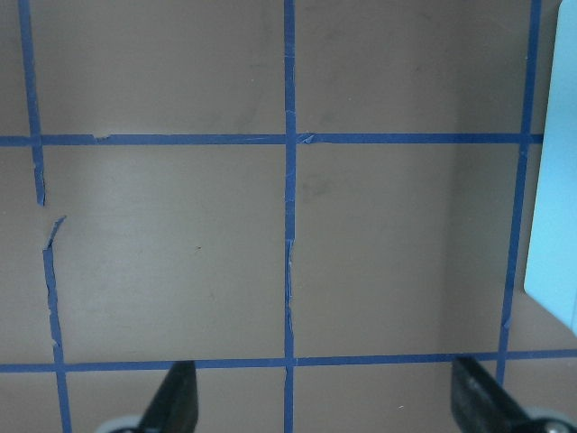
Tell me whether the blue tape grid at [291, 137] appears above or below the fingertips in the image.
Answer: above
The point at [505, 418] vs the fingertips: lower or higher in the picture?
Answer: lower
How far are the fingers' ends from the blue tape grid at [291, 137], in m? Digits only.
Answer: 0.287
